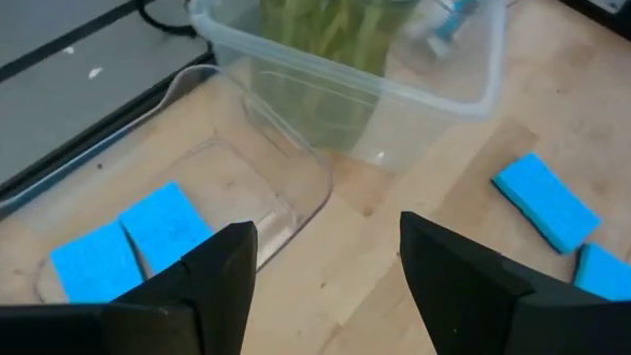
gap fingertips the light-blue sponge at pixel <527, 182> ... 37.7 centimetres
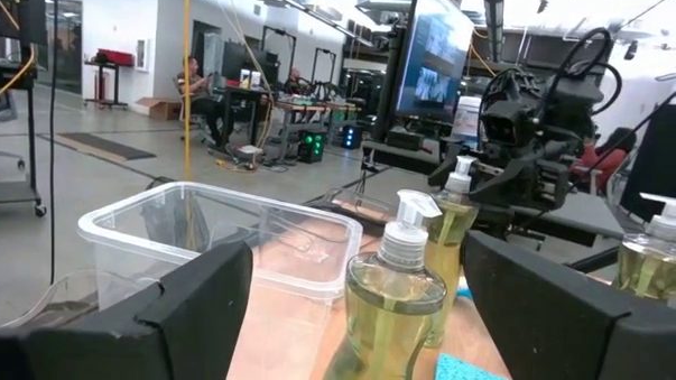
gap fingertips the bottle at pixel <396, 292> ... 11.0 centimetres
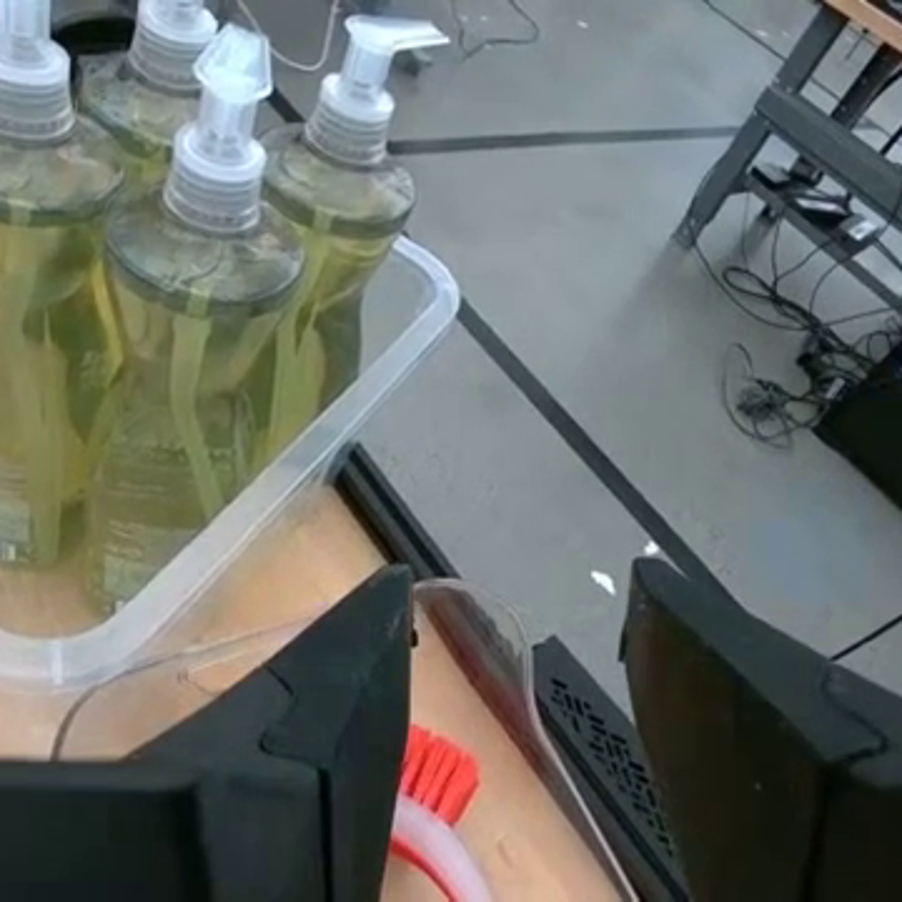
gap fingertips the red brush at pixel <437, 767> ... 24.6 centimetres
